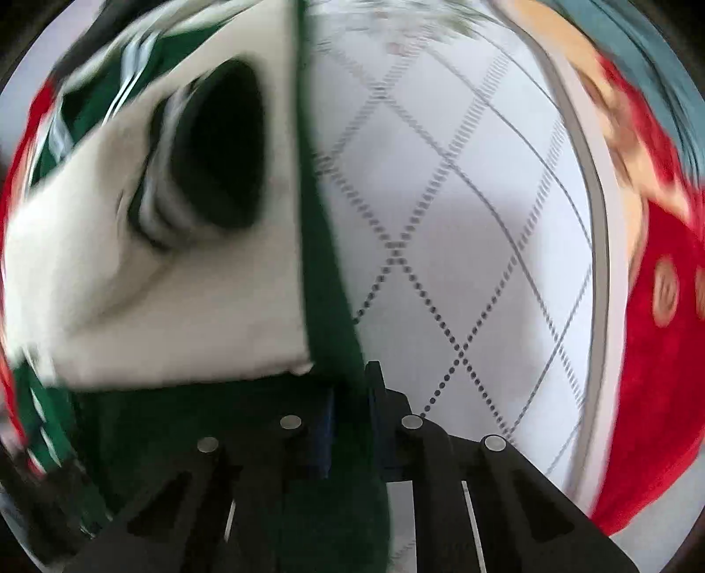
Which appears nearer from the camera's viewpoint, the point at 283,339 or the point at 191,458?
the point at 191,458

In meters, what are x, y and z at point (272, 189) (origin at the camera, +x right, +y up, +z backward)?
(-0.028, 0.037, -0.085)

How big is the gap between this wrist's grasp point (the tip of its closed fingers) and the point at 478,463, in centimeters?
8.0

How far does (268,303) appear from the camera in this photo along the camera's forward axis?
3.38 inches

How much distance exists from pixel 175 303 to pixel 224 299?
0.071 ft

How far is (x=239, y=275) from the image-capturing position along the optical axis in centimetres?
8.5

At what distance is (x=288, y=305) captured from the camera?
0.086m

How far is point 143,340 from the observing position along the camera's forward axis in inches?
3.29

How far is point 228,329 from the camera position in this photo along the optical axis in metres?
0.085

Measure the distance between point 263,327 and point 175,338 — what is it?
37mm

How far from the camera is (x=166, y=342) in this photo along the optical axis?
0.276ft

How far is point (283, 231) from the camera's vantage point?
8.6cm

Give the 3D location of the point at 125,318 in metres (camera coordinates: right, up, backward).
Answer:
(-0.094, -0.007, -0.083)

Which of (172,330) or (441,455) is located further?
(172,330)

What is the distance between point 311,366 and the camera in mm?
88

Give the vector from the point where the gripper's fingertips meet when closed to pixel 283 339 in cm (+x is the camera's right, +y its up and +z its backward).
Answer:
(-2.4, 2.4, 4.3)

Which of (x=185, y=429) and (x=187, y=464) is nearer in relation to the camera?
(x=187, y=464)

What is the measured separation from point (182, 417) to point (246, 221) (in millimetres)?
77

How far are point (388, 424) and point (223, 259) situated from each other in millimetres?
74

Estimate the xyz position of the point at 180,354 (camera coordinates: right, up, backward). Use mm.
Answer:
(-64, -20, -85)

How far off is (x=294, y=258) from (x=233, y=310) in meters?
0.027

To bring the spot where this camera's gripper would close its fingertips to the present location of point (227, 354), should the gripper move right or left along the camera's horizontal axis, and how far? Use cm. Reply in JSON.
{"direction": "left", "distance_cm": 4.5}

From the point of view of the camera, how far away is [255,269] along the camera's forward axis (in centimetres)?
8.5

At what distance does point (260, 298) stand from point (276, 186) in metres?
0.038
